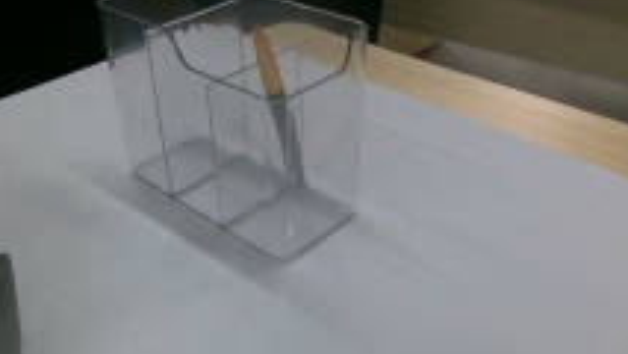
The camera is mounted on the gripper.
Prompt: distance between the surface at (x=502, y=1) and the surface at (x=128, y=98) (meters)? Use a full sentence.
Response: Measured point to point, the surface at (x=502, y=1) and the surface at (x=128, y=98) are 1.41 m apart.

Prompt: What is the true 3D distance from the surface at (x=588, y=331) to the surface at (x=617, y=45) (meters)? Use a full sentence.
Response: Taking depth into account, the surface at (x=588, y=331) and the surface at (x=617, y=45) are 1.35 m apart.

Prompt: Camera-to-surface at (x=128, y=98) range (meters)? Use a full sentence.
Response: Judging by eye, the surface at (x=128, y=98) is 0.33 m from the camera.

